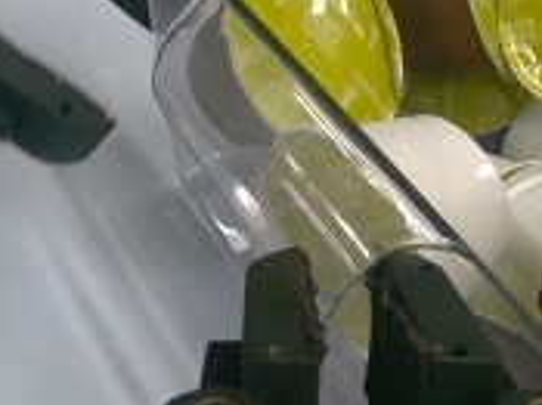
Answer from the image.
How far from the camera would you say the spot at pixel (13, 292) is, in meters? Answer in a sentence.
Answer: The spot at pixel (13, 292) sits about 0.205 m away.
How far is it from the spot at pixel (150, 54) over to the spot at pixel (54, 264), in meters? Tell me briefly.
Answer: ~0.100 m
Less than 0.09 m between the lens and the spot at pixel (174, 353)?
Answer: no
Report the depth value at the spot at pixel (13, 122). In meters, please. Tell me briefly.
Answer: Approximately 0.161 m.
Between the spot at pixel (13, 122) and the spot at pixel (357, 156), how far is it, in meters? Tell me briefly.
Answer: Around 0.089 m, point to point.
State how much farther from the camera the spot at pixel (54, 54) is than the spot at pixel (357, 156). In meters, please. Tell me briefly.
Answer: Around 0.155 m, I think.
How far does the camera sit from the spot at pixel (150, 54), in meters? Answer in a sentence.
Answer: The spot at pixel (150, 54) sits about 0.271 m away.
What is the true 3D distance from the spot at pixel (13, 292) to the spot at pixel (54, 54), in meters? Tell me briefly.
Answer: Around 0.107 m, point to point.
